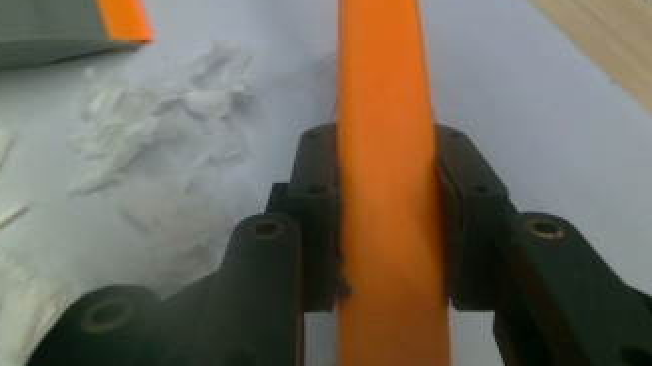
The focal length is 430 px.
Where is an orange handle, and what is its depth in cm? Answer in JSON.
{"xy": [392, 315], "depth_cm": 7.6}
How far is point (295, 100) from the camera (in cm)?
17.9
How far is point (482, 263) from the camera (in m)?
0.076
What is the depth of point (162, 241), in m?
0.145
